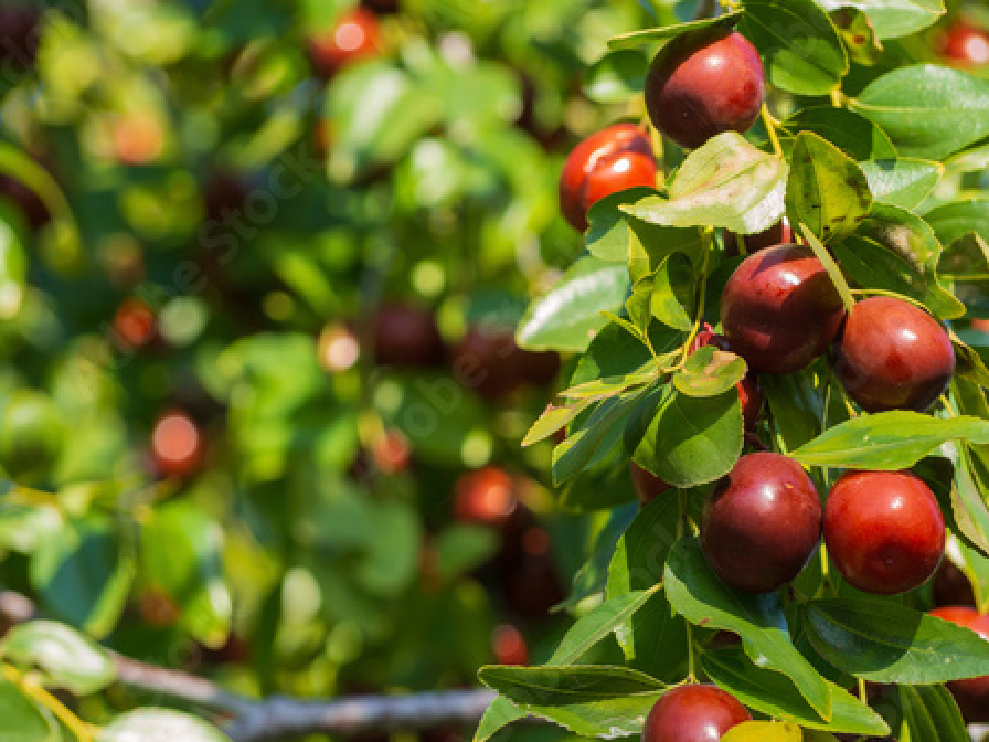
(1) Not the length, the width: how wide is the glossy red fruit near (762, 522), in millimetres?
Solution: 21 millimeters
(2) In three-dimensional space, how far apart are the glossy red fruit near (762, 522) and the green leaf near (890, 440), in millimetres?
Solution: 26 millimeters
